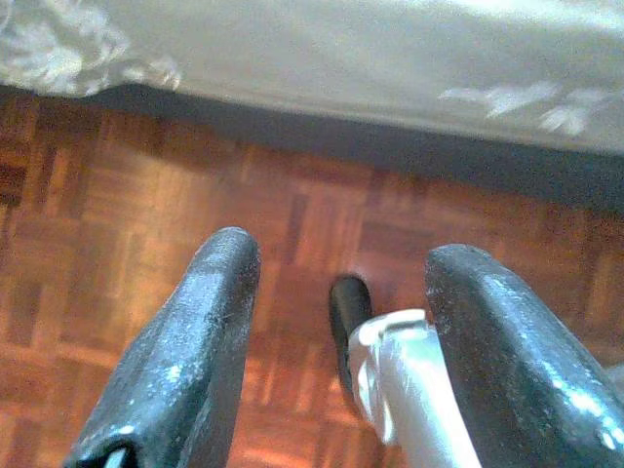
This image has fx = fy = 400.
what is distance of point 401,230 to the camera
Reply in plain English. -> The depth of point 401,230 is 67.7 centimetres.
what is distance of point 33,164 to the camera
Reply in plain English. -> The depth of point 33,164 is 68.4 centimetres.
what is distance of the parquet floor @ 118,244 to the camera
Reply in plain English. -> The depth of the parquet floor @ 118,244 is 68.3 centimetres.
what is distance of point 25,326 to the camera
Reply in plain English. -> The depth of point 25,326 is 68.7 centimetres.
what is distance of point 227,202 to the camera
Reply in plain English. -> The depth of point 227,202 is 67.8 centimetres.
